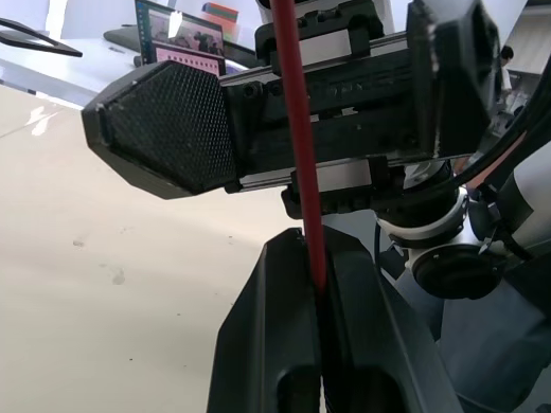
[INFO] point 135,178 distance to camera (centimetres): 8.6
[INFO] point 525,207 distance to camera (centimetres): 27.7
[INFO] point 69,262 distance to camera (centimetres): 30.6
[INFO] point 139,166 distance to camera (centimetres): 7.9
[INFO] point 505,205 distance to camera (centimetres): 28.7
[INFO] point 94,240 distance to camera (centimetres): 34.0
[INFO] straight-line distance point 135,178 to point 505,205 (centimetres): 27.6
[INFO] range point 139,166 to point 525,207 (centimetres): 27.7
